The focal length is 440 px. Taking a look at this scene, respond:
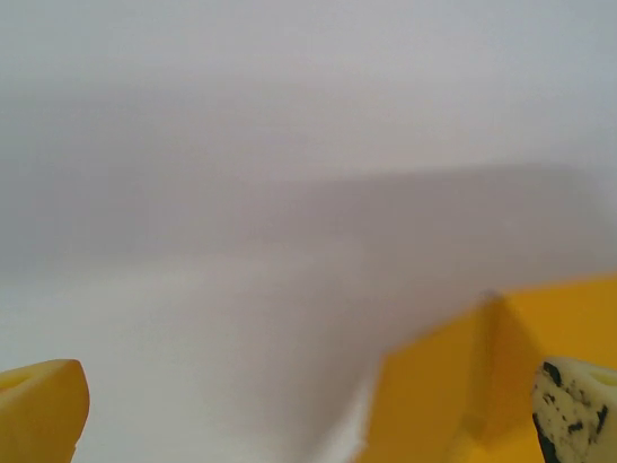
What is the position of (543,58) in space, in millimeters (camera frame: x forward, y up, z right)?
(348, 138, 187)

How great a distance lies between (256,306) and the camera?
22.8cm

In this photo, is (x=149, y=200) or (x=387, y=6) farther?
(x=387, y=6)

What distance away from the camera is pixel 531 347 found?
15.4 cm

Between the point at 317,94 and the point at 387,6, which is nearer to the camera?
the point at 317,94

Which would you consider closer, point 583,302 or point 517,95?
point 583,302

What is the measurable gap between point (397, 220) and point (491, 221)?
0.228 ft

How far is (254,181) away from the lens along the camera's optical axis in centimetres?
24.5

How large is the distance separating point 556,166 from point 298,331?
0.754 ft

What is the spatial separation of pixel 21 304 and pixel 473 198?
0.260 m

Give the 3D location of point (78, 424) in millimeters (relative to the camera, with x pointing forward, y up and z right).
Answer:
(96, -42, -50)

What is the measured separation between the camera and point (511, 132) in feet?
1.038

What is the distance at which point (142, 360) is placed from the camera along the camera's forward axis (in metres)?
0.205

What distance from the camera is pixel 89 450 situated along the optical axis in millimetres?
190

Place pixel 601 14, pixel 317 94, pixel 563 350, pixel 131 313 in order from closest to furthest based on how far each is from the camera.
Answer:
pixel 563 350, pixel 131 313, pixel 317 94, pixel 601 14

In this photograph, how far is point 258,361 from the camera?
222mm

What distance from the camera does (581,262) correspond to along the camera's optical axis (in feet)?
1.004

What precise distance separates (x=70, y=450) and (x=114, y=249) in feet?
0.433

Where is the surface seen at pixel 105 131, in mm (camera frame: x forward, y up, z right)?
(226, 52, -106)

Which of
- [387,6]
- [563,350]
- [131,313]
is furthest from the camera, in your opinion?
[387,6]

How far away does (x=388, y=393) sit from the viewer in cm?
21.5

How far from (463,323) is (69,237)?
0.181 m

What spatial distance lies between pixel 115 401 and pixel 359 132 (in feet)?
0.645
